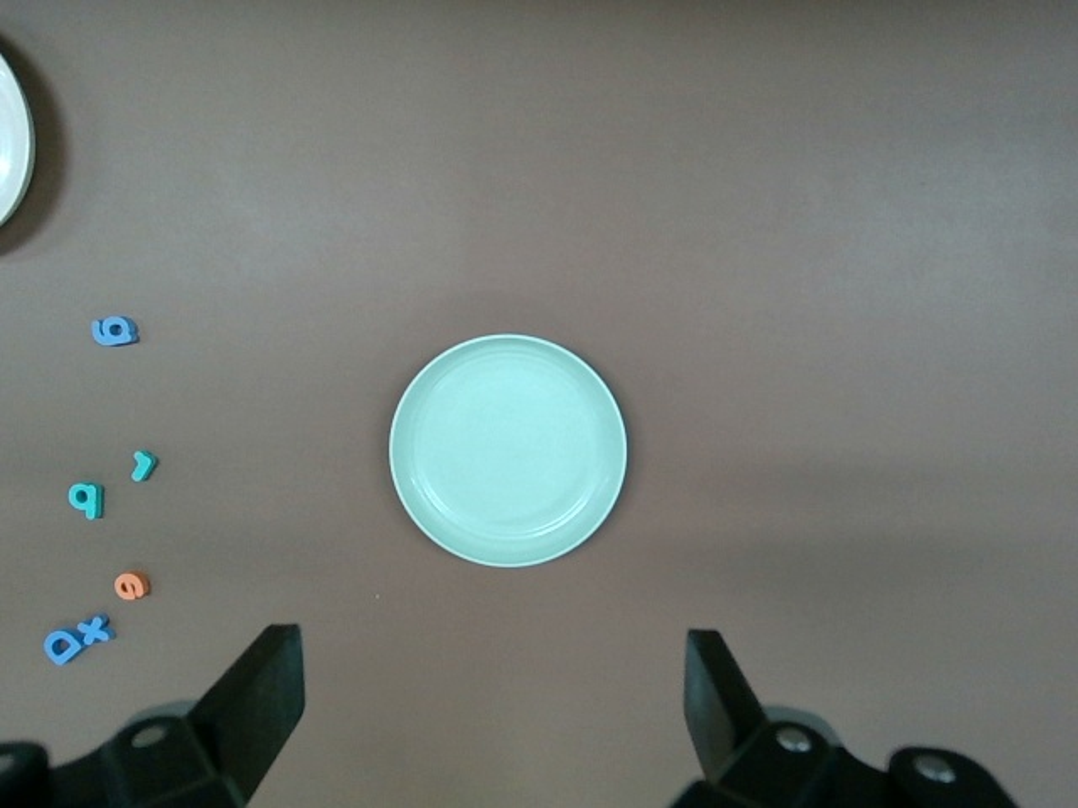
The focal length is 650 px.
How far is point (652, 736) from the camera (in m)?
0.606
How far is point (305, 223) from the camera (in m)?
0.551
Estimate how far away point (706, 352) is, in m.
0.558
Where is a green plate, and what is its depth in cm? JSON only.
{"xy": [507, 450], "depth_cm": 56.8}
